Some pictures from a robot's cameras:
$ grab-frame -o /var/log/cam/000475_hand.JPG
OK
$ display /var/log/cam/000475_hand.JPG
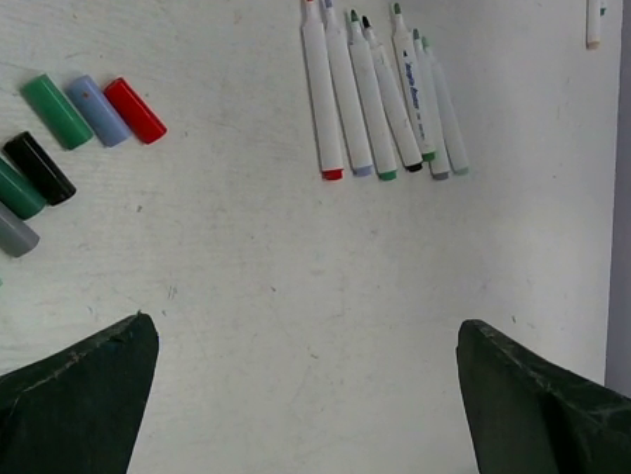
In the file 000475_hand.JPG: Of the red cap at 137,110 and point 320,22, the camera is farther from point 320,22.
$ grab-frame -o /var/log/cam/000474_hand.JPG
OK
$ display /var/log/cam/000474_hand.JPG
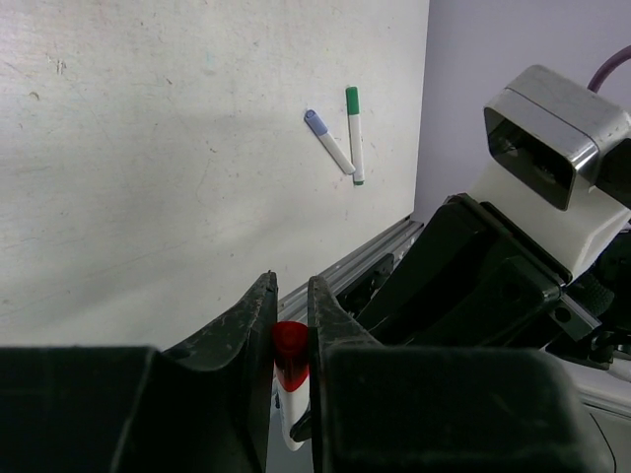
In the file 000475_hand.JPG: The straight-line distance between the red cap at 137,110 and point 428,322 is 28 cm.
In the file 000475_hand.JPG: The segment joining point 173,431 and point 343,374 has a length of 13 cm.
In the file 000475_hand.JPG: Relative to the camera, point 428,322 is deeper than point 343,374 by 7 cm.
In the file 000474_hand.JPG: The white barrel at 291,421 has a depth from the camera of 17 cm.
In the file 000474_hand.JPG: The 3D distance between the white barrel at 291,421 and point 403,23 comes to 59 cm.
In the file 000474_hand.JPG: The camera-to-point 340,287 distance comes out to 52 cm.
